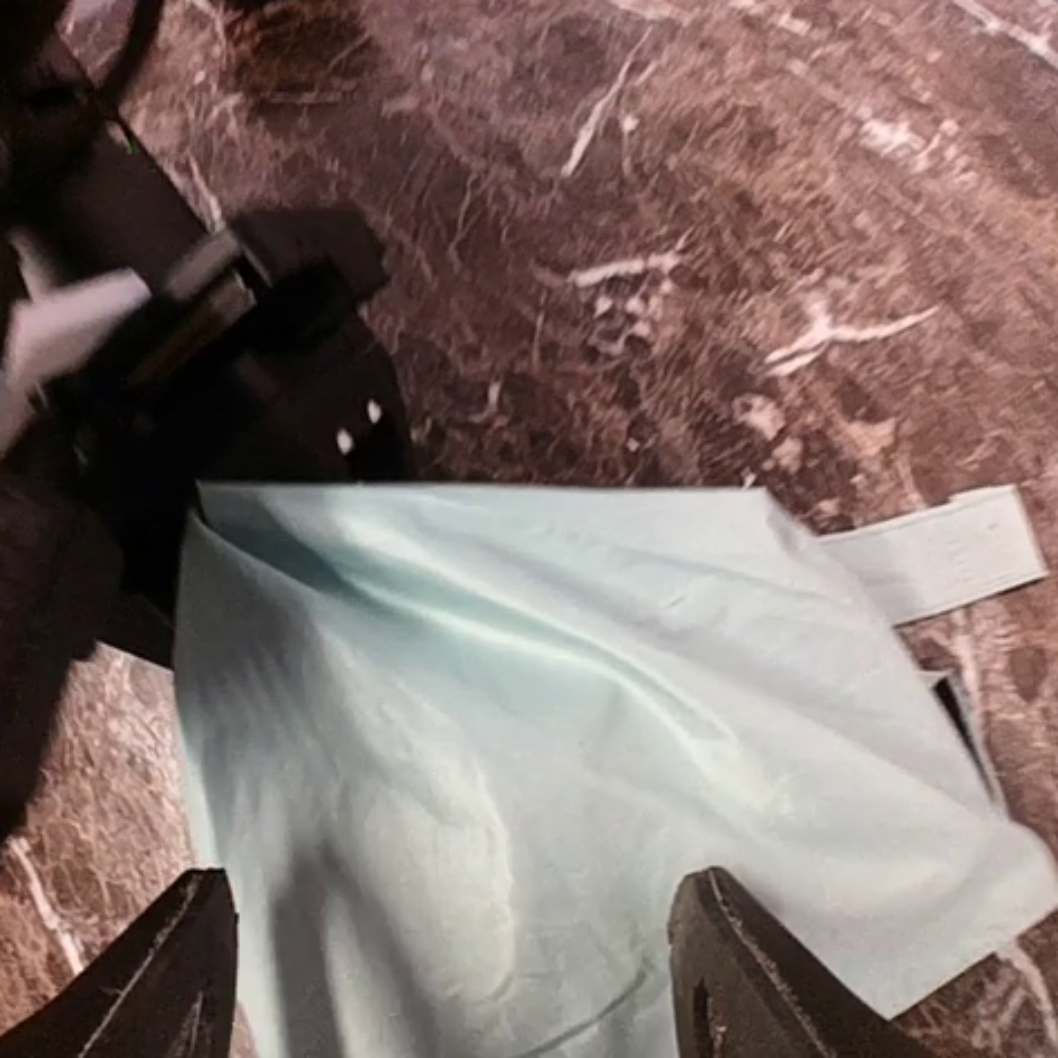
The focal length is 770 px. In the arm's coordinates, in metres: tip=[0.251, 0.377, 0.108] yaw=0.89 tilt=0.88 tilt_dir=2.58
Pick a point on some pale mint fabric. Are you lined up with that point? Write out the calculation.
Pale mint fabric: at (540, 768)
Where the gripper would land if lowered vertically: (489, 892)
Gap right in the image ≈ 0.010 m
Gap up in the image ≈ 0.025 m
Image right, in the arm's axes = (cos(yaw), sin(yaw)) = (cos(0.89), sin(0.89)) = (0.629, 0.777)
Image up, in the arm's axes = (-sin(yaw), cos(yaw)) = (-0.777, 0.629)
Move = gap right · image right + gap up · image up = 0.010 · (0.629, 0.777) + 0.025 · (-0.777, 0.629) = (-0.013, 0.023) m
Goal = tip + move = (0.251, 0.377) + (-0.013, 0.023) = (0.238, 0.400) m
Length of the move = √((-0.013)² + 0.023²) = 0.026 m
Lined up (within 0.02 m)? 0.026 ≥ 0.02, so no
